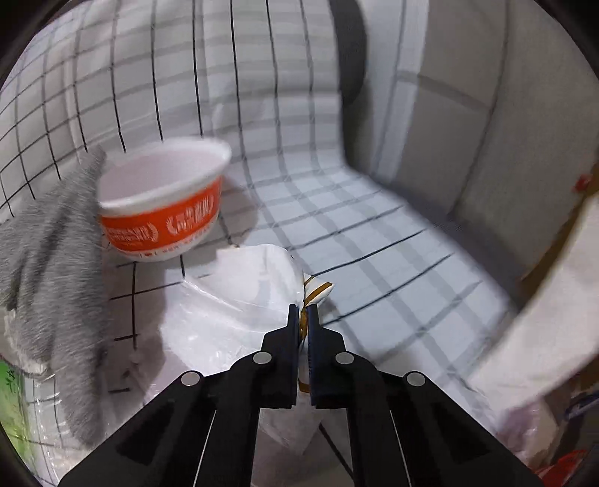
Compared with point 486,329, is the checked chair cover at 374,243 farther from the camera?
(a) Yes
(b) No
a
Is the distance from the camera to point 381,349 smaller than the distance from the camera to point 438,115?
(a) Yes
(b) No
a
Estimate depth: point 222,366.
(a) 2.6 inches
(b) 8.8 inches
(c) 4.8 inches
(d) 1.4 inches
c
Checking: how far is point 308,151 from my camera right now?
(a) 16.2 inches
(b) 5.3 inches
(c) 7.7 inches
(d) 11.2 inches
d
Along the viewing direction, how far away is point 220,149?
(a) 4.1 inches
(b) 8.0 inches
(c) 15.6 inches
b
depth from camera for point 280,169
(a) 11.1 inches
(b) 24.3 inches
a
